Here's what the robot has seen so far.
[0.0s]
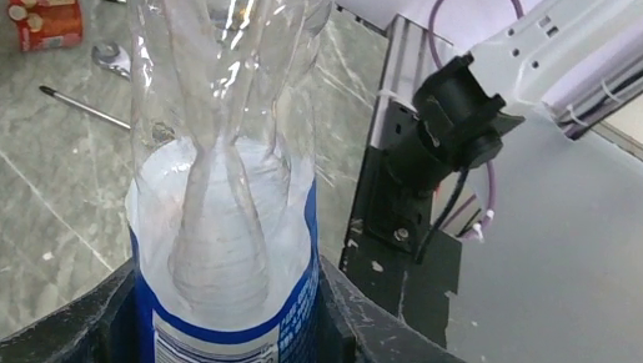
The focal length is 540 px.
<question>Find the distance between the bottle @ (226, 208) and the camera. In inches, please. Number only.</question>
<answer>4.0</answer>
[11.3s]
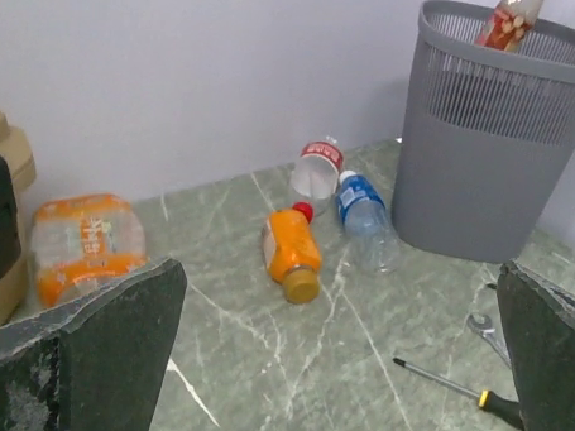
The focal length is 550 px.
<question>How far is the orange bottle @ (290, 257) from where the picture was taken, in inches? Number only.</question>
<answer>25.5</answer>
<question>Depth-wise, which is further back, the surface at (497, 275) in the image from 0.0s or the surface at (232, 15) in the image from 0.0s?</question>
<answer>surface at (497, 275) in the image from 0.0s</answer>
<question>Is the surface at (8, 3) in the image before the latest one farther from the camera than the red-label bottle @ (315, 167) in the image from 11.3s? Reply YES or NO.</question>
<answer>NO</answer>
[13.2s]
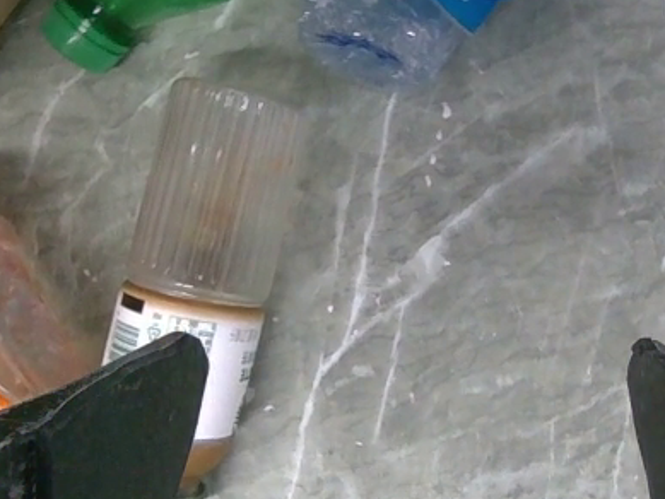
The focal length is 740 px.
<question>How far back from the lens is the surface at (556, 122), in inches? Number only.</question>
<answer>12.0</answer>
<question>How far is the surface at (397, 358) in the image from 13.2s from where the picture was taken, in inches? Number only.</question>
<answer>12.2</answer>
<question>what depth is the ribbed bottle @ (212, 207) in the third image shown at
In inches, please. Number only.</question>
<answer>10.9</answer>
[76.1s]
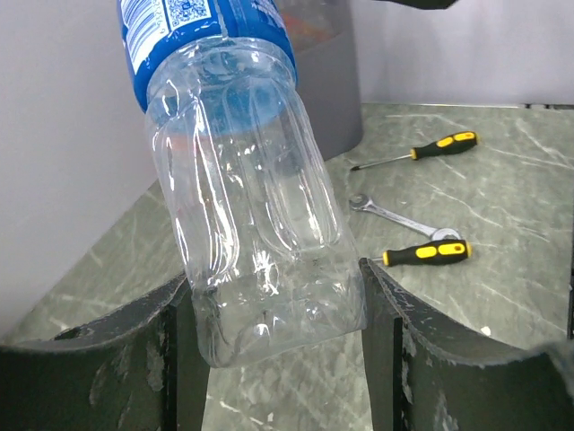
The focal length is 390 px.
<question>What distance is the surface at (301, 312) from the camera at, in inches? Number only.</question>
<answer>4.3</answer>
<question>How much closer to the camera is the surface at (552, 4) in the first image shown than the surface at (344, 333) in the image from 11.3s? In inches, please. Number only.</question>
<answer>6.8</answer>
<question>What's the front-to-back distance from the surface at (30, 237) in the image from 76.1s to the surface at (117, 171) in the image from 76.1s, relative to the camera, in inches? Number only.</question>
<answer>4.2</answer>
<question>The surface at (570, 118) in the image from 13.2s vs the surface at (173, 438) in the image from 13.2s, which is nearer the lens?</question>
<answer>surface at (173, 438) in the image from 13.2s</answer>
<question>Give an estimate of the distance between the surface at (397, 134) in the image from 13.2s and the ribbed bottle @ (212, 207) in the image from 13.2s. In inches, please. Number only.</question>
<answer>3.3</answer>
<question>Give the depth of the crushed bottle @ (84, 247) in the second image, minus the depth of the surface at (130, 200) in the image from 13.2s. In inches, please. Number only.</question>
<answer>10.9</answer>
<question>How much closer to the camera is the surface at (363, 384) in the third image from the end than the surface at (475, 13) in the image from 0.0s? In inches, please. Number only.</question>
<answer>8.3</answer>
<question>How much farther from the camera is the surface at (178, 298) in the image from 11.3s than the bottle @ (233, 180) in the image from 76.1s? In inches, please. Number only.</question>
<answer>1.5</answer>
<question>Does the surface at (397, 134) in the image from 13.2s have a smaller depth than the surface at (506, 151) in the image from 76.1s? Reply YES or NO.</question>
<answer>YES</answer>
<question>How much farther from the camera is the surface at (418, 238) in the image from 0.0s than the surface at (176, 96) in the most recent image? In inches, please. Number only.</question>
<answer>17.1</answer>
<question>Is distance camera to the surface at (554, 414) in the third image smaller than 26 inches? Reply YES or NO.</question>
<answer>YES</answer>
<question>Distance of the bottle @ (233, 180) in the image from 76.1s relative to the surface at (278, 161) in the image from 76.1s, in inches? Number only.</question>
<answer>0.6</answer>
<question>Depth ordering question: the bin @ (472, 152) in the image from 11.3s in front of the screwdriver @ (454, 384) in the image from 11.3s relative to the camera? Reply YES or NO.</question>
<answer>NO</answer>
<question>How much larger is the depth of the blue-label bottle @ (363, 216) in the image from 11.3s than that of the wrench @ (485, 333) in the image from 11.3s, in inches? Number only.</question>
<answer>4.5</answer>
